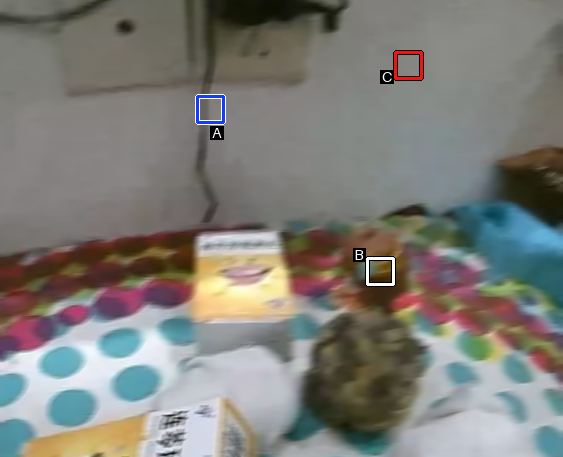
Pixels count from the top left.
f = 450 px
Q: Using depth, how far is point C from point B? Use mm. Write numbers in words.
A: Two hundred fifteen millimetres.
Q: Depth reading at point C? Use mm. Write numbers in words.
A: Three hundred fifty-four millimetres.
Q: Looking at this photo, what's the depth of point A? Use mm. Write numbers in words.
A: Three hundred seventeen millimetres.
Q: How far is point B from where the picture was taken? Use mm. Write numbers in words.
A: Two hundred twenty-six millimetres.
